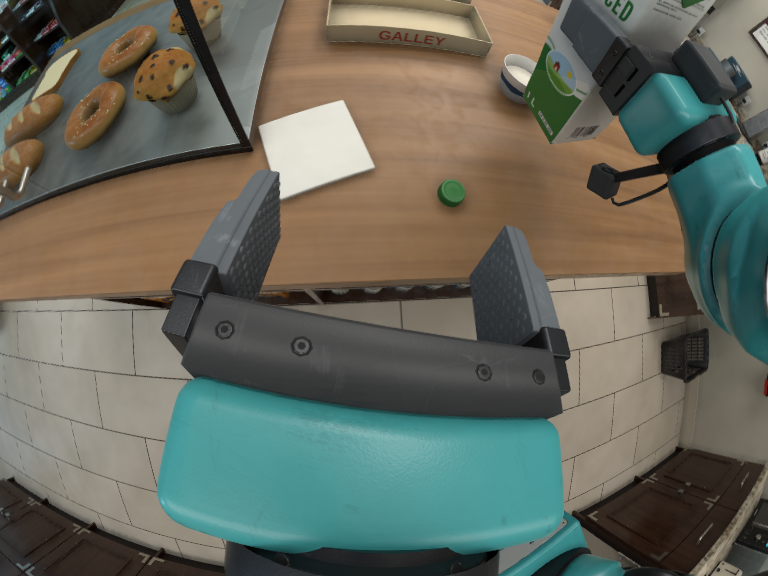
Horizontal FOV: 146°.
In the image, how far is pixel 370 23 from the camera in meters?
0.31

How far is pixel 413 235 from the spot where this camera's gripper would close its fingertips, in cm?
14.9

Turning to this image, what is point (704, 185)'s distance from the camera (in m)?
0.09

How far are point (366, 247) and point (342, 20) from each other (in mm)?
341

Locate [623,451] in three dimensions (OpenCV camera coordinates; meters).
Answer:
(1.464, 0.999, 1.241)

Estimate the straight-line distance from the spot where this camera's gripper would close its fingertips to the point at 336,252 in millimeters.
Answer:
141

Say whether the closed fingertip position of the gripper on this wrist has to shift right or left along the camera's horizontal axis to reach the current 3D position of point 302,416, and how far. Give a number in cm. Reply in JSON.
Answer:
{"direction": "left", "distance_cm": 1.7}

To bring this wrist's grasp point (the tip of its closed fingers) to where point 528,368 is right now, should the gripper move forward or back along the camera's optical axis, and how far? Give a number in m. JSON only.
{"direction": "back", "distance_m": 0.057}

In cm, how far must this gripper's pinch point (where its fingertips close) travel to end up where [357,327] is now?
7.0

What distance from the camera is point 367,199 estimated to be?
10.73 inches

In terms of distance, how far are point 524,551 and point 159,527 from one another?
1.67 meters

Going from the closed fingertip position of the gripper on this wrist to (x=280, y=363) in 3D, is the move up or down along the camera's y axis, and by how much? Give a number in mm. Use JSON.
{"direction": "down", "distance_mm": 41}

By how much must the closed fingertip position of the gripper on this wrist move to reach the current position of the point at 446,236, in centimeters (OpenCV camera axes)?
(5.7, -2.3, 14.9)

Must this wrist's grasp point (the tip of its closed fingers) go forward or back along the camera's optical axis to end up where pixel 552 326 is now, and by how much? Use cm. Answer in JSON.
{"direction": "back", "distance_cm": 3.7}

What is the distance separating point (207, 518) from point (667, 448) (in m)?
2.74

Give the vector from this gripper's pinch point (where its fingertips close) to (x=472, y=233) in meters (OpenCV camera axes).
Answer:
(0.084, -0.027, 0.153)

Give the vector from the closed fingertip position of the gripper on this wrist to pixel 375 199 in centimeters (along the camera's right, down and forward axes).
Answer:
(-0.9, -5.7, 14.5)

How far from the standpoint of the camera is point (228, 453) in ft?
0.15

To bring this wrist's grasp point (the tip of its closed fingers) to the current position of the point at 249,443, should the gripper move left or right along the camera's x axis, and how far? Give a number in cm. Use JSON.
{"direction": "left", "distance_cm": 2.7}

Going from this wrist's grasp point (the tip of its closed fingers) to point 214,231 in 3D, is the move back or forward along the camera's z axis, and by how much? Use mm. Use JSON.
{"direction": "back", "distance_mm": 47}
